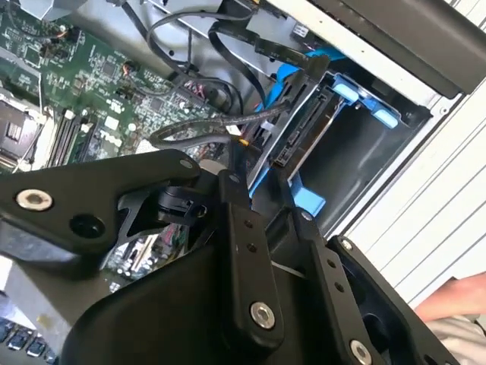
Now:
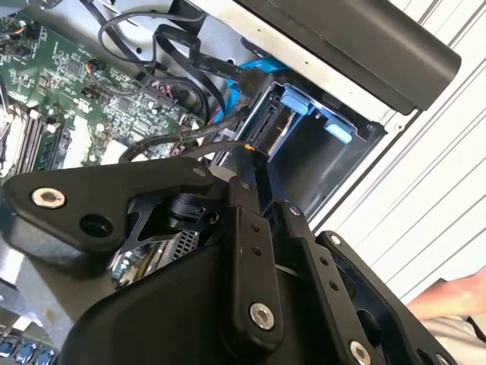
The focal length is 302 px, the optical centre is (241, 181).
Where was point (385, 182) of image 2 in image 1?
[404, 178]
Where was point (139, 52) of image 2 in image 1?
[171, 54]
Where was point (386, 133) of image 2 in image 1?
[432, 116]
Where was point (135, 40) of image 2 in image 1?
[169, 43]
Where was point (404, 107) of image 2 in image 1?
[449, 91]
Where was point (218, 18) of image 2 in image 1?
[284, 11]
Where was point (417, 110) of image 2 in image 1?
[461, 94]
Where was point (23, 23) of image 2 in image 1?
[63, 27]
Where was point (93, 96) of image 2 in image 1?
[127, 96]
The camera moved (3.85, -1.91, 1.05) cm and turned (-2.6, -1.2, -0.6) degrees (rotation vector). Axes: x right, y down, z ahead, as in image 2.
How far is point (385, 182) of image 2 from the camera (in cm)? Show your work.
In image 1: (404, 178)
Lens distortion: small
Without the rotation = (404, 178) rotated by (2.6, 1.2, 0.6) degrees = (413, 166)
Disparity in x = 413 − 385 = 28 px
Pixels from centre = 413 − 241 = 172 px
Depth = (focal length × move right − pixels from centre × move ahead) ÷ disparity = (302 × 3.85 − 172 × 1.05) ÷ 28 = (1162.7 − 180.6) ÷ 28 = 982.1 ÷ 28 = 35.1 cm
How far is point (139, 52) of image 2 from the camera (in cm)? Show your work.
In image 1: (171, 54)
Lens distortion: small
Without the rotation = (171, 54) rotated by (2.6, 1.2, 0.6) degrees = (178, 37)
Disparity in x = 178 − 139 = 39 px
Pixels from centre = 178 − 241 = -63 px
Depth = (focal length × move right − pixels from centre × move ahead) ÷ disparity = (302 × 3.85 − (-63) × 1.05) ÷ 39 = (1162.7 − (-66.15)) ÷ 39 = 1228.85 ÷ 39 = 31.5 cm
